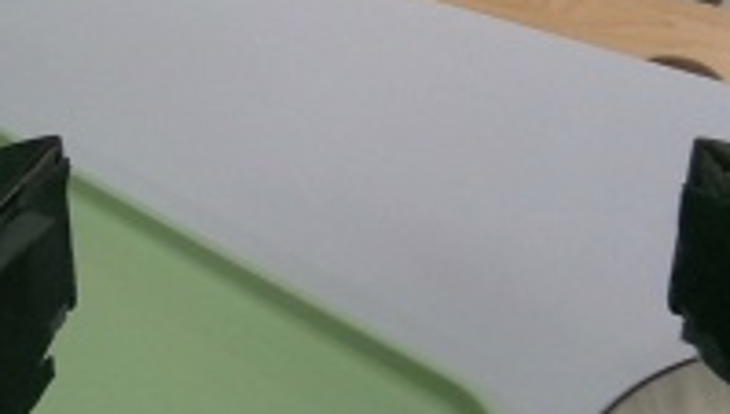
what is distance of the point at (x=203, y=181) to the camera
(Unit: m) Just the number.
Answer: 0.376
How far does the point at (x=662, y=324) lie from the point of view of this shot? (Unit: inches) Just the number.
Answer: 12.4
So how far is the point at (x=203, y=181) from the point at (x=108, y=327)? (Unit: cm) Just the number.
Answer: 8.8
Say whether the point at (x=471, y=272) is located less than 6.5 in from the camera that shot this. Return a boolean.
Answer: false
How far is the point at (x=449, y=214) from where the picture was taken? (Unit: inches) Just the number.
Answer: 14.0
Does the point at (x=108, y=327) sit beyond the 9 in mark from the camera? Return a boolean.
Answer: true
